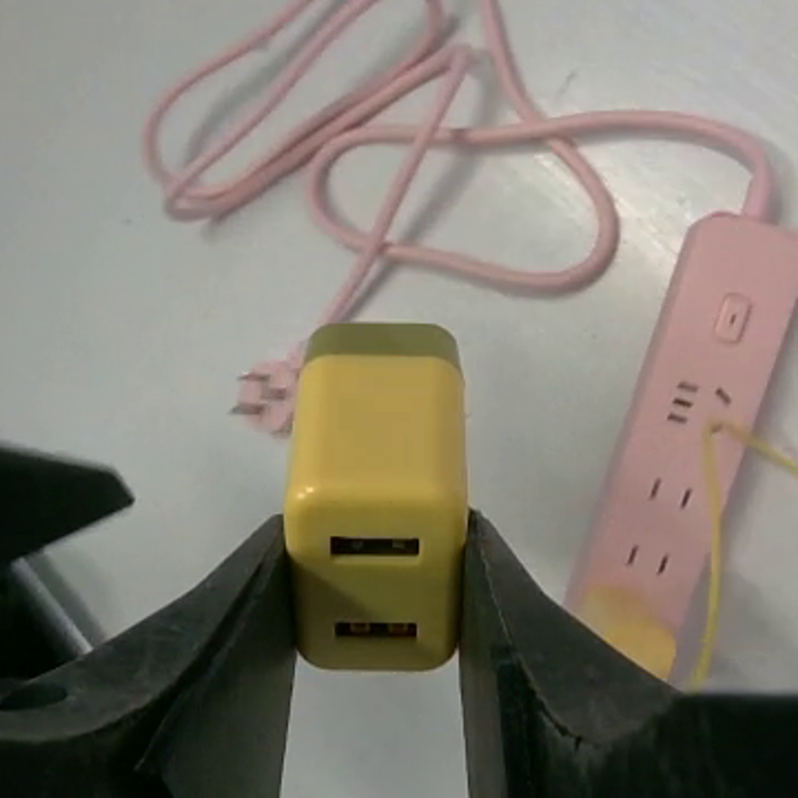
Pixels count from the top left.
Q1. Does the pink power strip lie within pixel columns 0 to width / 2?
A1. no

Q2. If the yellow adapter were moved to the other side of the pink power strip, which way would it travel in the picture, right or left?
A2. right

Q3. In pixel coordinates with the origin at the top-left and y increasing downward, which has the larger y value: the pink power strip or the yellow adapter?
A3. the yellow adapter

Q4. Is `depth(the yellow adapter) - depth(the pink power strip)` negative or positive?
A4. negative

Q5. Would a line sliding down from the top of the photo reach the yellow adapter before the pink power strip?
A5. no

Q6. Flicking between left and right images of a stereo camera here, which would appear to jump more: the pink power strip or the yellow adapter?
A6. the yellow adapter

